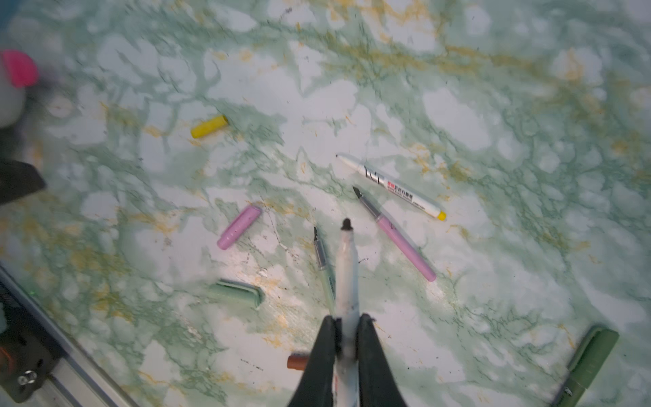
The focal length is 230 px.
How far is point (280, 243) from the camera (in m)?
0.25
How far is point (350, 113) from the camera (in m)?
0.25
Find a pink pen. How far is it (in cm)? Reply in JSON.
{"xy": [385, 224], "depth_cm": 23.5}
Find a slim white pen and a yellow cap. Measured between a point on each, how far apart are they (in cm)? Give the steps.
Slim white pen: at (394, 187), depth ≈ 24.2 cm
Yellow cap: at (218, 122), depth ≈ 25.5 cm
Difference across the image ≈ 20.7 cm
Depth difference = 25.5 - 24.2 = 1.3 cm
Straight-line distance = √(difference across the image² + depth difference²) = √(20.7² + 1.3²) = 20.7 cm
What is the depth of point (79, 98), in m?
0.27
